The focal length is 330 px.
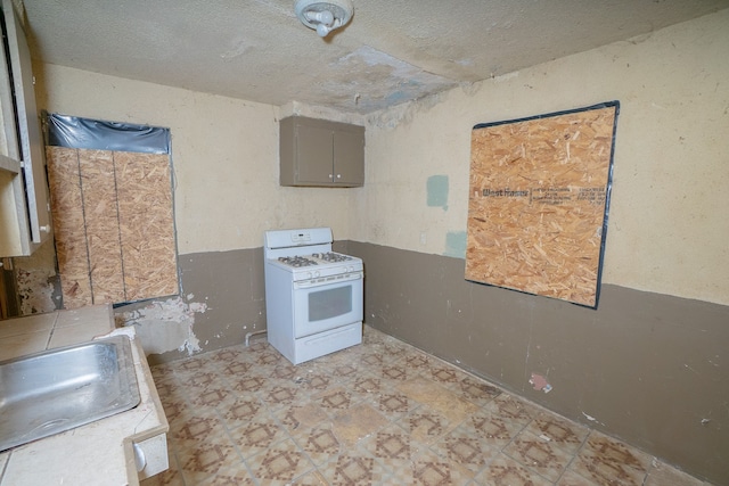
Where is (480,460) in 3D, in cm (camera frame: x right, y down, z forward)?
(67, 127, 191)

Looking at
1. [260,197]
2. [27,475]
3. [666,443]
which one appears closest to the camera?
[27,475]

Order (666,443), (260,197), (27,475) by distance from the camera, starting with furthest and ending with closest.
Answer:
(260,197) > (666,443) > (27,475)

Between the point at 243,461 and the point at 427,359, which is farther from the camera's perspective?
the point at 427,359

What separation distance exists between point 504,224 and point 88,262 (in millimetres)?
3209

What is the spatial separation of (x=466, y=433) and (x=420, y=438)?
1.02 ft

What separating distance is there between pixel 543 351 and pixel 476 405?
2.07 ft

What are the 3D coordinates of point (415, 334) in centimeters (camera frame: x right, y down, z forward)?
(52, 93, 335)

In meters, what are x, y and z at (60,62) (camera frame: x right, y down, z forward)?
(-2.09, -1.25, 2.26)

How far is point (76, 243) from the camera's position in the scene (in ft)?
8.13

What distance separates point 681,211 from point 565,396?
4.52ft

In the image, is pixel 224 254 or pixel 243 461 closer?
pixel 243 461

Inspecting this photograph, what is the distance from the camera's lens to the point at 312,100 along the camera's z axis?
3129 millimetres

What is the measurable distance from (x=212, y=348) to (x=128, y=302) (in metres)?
0.87

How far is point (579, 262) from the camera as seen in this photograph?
7.01ft

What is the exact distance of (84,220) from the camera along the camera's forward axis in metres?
2.49

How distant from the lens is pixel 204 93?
2.92 metres

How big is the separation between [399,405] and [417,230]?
61.7 inches

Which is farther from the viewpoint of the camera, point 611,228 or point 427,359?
point 427,359

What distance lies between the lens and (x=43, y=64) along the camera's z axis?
2281mm

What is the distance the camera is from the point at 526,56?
6.97 ft

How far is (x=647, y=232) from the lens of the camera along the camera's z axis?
6.18ft

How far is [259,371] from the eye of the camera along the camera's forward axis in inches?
114
